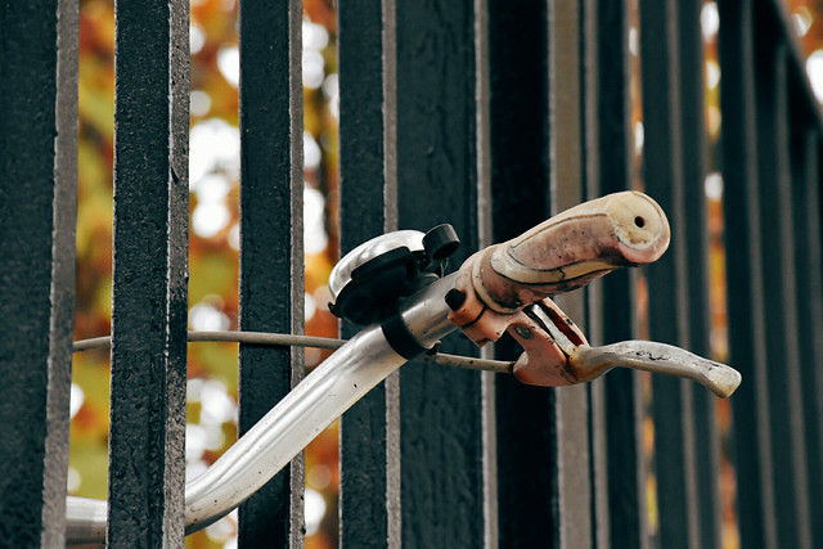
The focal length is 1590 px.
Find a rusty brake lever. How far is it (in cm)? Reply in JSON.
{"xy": [562, 271], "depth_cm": 68.3}
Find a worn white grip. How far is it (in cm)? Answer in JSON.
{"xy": [572, 251], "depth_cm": 67.3}
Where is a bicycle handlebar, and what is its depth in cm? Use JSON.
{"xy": [432, 320], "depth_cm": 75.5}
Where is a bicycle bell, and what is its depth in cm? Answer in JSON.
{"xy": [388, 271], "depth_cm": 75.3}
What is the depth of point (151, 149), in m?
0.751
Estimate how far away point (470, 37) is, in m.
0.997
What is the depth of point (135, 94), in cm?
75.6
